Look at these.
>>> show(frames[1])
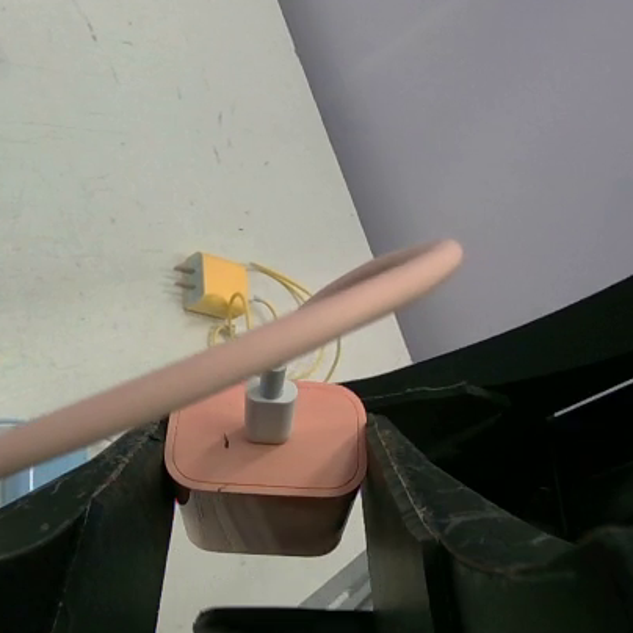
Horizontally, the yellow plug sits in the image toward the left.
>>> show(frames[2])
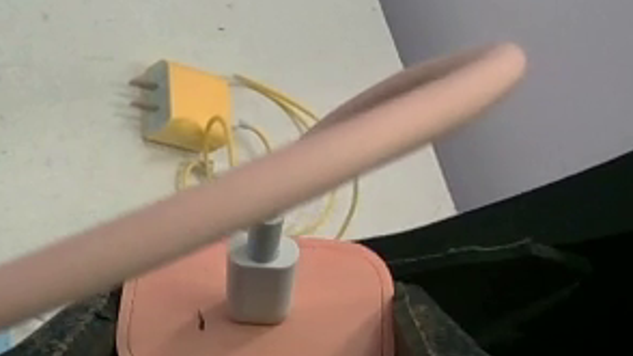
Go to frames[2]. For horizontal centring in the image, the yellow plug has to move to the right.
